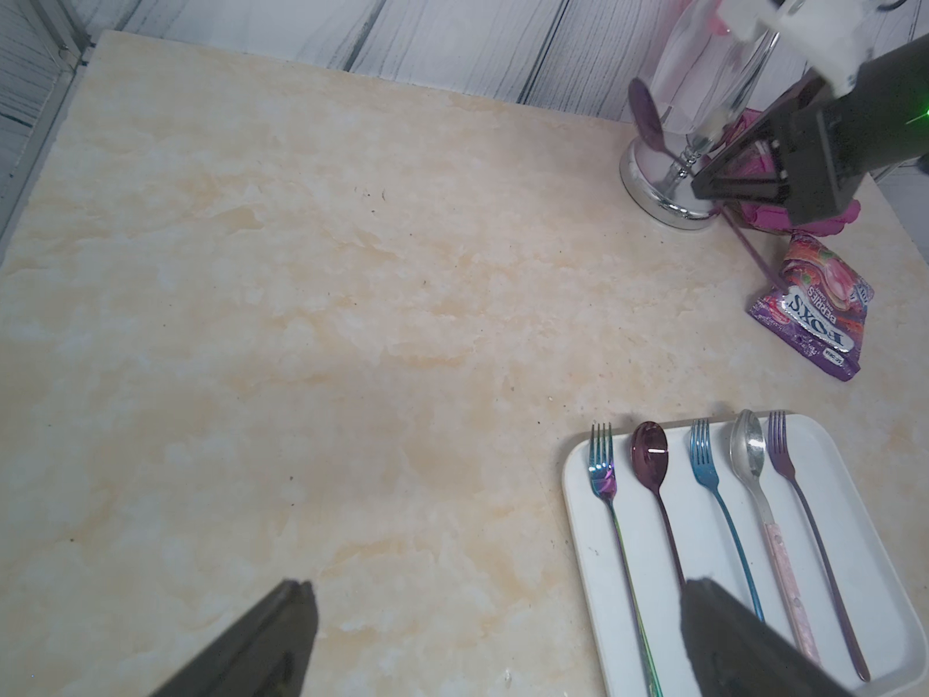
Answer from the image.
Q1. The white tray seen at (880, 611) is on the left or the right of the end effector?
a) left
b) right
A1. b) right

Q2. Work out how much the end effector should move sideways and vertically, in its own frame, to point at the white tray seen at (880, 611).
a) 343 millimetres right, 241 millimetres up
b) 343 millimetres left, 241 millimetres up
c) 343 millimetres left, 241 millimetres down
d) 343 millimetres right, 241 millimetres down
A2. d) 343 millimetres right, 241 millimetres down

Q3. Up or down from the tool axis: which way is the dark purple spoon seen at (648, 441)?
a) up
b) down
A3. b) down

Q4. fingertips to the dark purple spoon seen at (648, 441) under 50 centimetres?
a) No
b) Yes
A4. b) Yes

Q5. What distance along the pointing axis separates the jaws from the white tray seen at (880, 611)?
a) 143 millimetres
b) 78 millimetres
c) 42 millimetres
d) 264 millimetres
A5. a) 143 millimetres

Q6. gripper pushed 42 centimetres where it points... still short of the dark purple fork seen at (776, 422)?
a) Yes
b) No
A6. b) No

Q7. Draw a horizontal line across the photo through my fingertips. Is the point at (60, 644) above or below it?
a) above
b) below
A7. b) below

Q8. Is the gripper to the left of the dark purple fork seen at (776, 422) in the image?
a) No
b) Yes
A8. b) Yes

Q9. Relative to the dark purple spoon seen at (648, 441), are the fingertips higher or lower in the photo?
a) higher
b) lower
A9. b) lower

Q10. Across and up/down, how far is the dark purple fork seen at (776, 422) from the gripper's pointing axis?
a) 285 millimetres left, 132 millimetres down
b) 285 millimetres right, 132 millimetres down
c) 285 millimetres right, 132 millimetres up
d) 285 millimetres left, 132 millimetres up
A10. b) 285 millimetres right, 132 millimetres down

